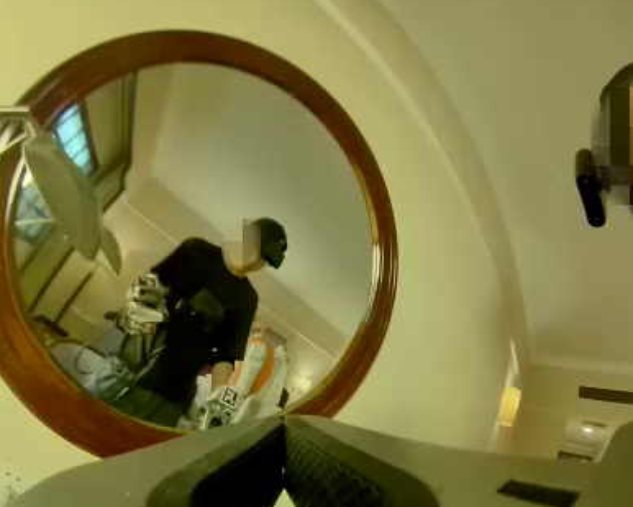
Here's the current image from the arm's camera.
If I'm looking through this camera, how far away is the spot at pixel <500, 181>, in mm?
~1214 millimeters
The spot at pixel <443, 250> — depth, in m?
~0.860 meters
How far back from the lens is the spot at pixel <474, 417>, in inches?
~45.0 inches
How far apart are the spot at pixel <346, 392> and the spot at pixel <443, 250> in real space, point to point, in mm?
~629 millimeters
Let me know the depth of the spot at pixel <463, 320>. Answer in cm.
~95.2 centimeters
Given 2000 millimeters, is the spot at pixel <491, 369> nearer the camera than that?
Yes
